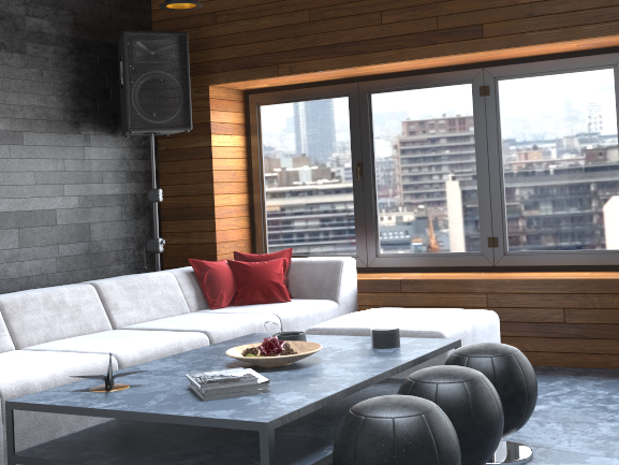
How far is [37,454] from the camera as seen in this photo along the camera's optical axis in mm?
3485

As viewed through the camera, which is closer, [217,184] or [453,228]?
[453,228]

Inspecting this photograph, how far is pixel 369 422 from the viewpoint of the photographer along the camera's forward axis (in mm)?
2906

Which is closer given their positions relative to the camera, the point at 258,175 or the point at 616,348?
the point at 616,348

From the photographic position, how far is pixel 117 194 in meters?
6.85

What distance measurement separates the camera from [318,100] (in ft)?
23.1

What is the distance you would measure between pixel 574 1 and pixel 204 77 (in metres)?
2.76

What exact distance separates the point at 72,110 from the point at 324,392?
12.5 ft

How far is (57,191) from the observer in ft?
20.8

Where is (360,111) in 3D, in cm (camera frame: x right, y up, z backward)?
(37, 88, -686)

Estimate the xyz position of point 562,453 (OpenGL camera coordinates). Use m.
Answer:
(1.04, -0.90, -3.94)

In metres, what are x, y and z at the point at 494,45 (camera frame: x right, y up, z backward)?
(1.15, 1.17, -5.85)

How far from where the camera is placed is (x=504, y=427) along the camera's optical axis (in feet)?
12.5

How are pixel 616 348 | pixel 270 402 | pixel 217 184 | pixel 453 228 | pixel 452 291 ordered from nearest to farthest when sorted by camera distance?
pixel 270 402 → pixel 616 348 → pixel 452 291 → pixel 453 228 → pixel 217 184

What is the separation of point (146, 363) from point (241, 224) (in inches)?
127

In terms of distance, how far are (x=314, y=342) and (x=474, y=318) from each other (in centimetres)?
95

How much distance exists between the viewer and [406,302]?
20.6 feet

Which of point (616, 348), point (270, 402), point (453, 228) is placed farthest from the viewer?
point (453, 228)

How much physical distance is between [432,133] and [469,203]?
1.82 feet

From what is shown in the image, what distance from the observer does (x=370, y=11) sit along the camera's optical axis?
247 inches

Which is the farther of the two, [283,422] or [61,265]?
[61,265]

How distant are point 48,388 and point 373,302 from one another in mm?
2817

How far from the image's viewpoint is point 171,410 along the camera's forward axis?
3176 mm
